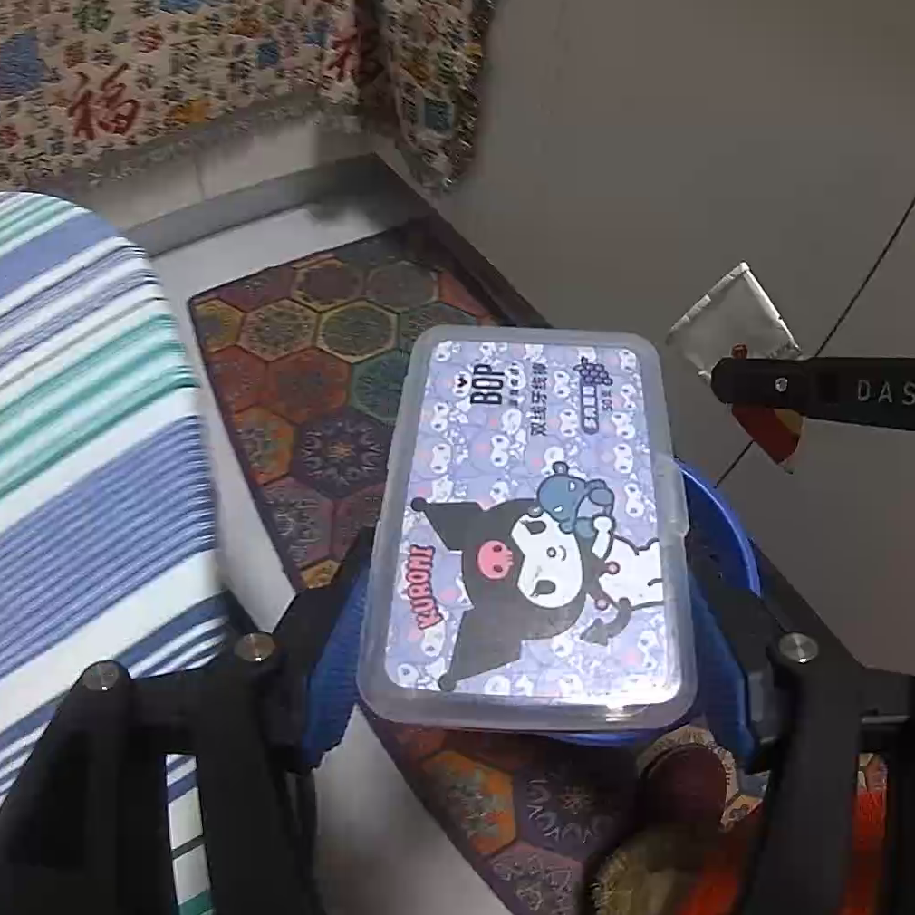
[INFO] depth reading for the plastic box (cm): 9
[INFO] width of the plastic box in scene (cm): 6
